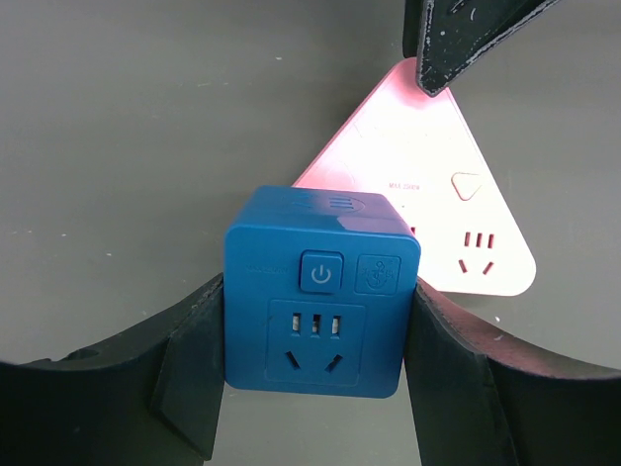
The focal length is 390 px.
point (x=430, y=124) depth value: 18.8 centimeters.
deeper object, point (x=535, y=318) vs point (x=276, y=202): Point (x=535, y=318).
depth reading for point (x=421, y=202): 19.2 centimeters.
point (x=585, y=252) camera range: 23.6 centimeters.
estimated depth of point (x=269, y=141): 22.9 centimeters.
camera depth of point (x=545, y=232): 23.5 centimeters.
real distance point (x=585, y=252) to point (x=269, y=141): 20.6 centimeters.
